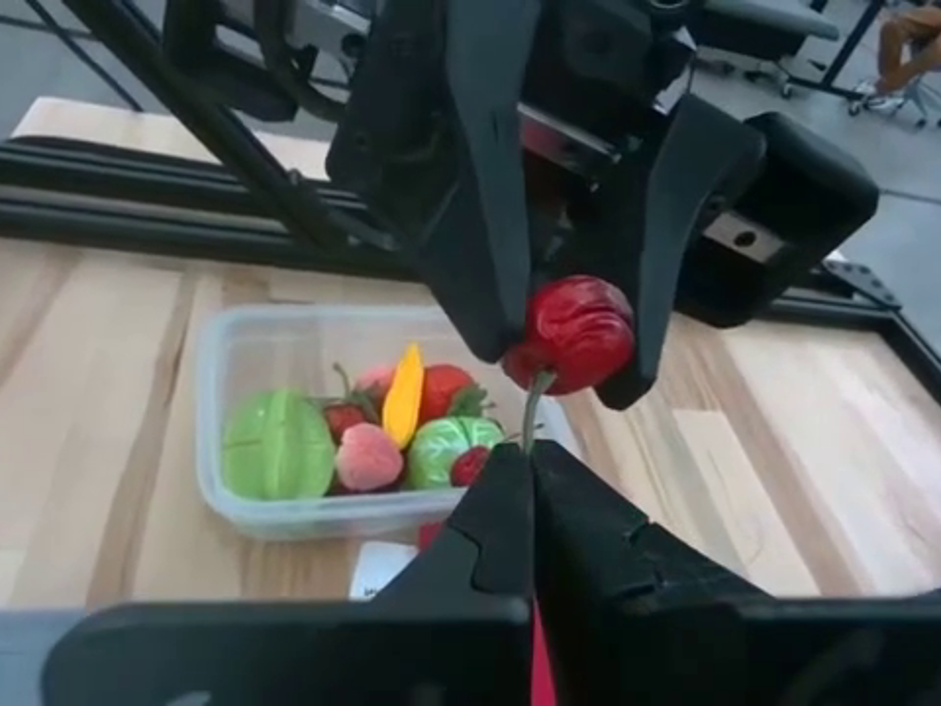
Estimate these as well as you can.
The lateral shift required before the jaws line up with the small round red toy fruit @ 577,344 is 0.010 m right.
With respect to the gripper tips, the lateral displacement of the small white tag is 0.048 m left.
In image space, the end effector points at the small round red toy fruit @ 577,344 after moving up.
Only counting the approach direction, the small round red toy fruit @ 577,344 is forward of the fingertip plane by 0.012 m.
